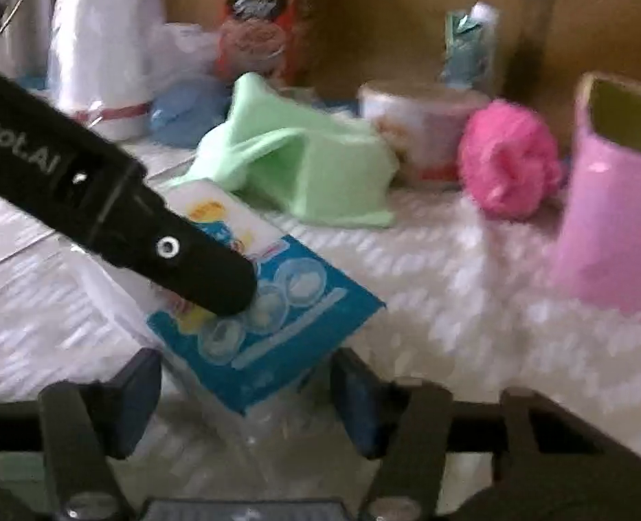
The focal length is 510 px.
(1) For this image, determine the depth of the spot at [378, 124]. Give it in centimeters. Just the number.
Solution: 31.5
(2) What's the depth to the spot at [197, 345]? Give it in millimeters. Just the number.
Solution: 126
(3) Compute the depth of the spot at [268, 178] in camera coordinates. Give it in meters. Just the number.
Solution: 0.261
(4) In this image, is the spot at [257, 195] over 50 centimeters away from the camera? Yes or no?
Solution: No.
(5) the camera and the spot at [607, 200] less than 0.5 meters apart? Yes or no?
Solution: Yes.
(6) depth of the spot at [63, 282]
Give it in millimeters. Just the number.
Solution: 207
